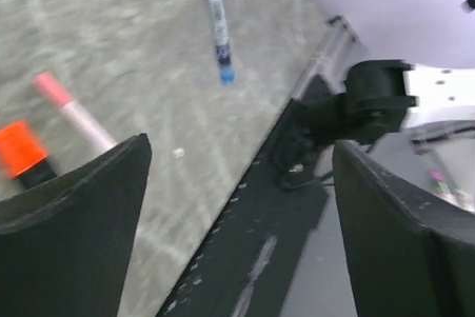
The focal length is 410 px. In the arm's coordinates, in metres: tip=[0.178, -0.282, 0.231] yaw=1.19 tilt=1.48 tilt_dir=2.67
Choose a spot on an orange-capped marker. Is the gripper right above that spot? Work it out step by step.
Orange-capped marker: at (21, 154)
Where the gripper would land: (21, 240)
Error right in the image ~ -0.021 m
Error up in the image ~ 0.052 m
Image right, in the arm's axes = (cos(yaw), sin(yaw)) = (cos(1.19), sin(1.19)) = (0.372, 0.928)
Image up, in the arm's axes = (-sin(yaw), cos(yaw)) = (-0.928, 0.372)
Move = error right * image right + error up * image up = -0.021 * (0.372, 0.928) + 0.052 * (-0.928, 0.372) = (-0.056, 0.000) m
New position = tip + move = (0.178, -0.282) + (-0.056, 0.000) = (0.122, -0.282) m
Distance to move = sqrt((-0.056)**2 + 0.000**2) = 0.056 m
Lined up (within 0.02 m)? 0.056 >= 0.02, so no
